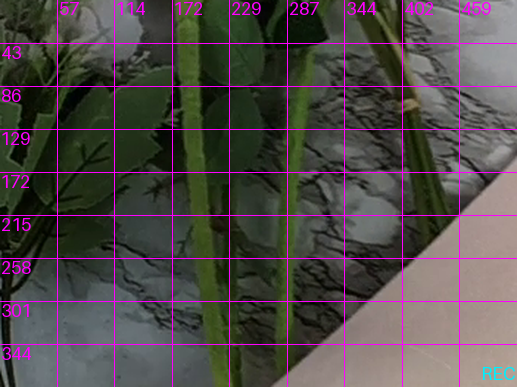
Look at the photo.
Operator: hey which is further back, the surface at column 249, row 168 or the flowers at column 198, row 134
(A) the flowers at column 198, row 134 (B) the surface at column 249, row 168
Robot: B
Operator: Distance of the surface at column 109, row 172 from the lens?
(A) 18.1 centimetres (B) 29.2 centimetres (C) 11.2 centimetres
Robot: A
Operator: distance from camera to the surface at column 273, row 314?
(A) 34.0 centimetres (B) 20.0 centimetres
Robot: B
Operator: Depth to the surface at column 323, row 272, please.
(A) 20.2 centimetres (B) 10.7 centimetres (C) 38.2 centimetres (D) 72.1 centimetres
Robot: A
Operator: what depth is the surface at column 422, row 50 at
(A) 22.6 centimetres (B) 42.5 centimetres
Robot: A
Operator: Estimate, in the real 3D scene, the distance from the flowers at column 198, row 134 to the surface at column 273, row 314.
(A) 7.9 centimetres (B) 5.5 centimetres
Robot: A
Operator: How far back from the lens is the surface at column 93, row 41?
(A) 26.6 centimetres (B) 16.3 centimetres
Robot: B
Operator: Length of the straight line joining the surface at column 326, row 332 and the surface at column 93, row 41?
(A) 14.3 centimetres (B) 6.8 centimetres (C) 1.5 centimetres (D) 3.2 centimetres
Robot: A
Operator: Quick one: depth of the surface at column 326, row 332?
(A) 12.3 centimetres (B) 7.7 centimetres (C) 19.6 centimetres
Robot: C
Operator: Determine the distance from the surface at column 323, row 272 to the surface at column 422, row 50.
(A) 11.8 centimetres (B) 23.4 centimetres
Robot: A
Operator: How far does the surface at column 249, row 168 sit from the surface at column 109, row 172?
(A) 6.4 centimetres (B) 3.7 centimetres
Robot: A
